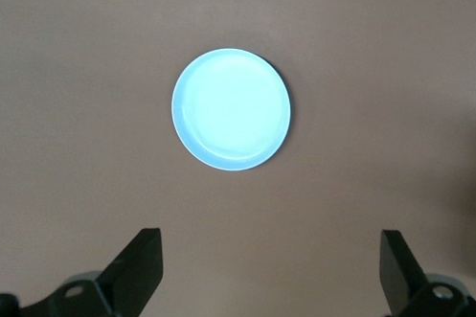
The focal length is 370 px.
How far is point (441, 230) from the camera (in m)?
0.553
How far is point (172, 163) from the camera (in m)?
0.602
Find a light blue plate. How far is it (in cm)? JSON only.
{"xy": [230, 97], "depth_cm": 57.1}
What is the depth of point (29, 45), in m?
0.613
